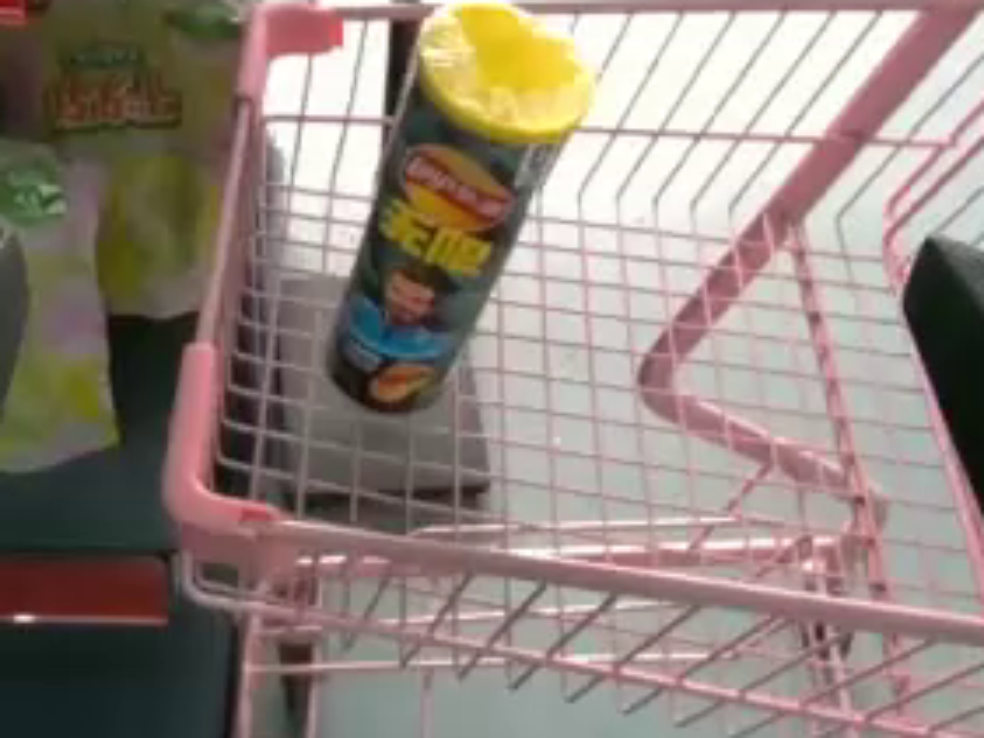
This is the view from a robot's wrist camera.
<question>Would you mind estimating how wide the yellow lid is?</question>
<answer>65 mm</answer>
